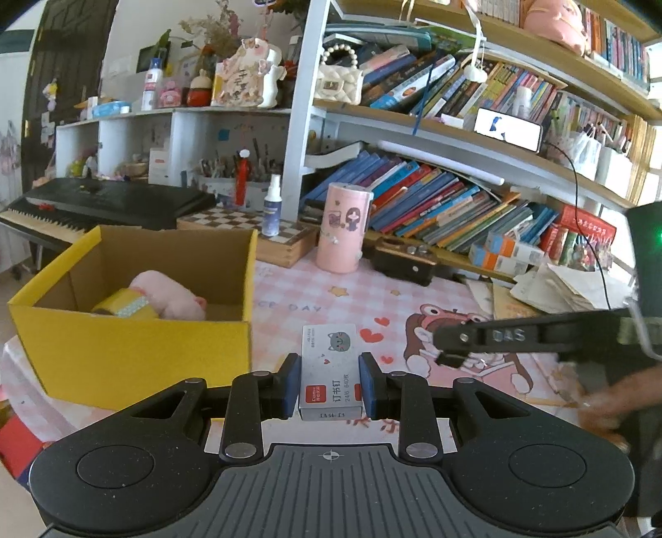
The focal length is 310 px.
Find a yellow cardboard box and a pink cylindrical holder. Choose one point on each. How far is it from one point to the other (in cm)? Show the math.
Yellow cardboard box: pixel (102, 361), depth ≈ 19.7 cm
Pink cylindrical holder: pixel (348, 202), depth ≈ 52.4 cm
Offset in the image plane ≈ 29.9 cm
Depth offset = 52.4 - 19.7 = 32.7 cm
Distance = √(offset in the image plane² + depth offset²) = √(29.9² + 32.7²) = 44.3 cm
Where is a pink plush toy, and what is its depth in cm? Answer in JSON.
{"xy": [169, 297], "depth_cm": 31.2}
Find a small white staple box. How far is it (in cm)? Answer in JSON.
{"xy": [329, 395], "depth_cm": 13.1}
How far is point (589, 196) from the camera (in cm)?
58.8
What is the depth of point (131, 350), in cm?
19.8
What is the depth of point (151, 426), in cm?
6.1
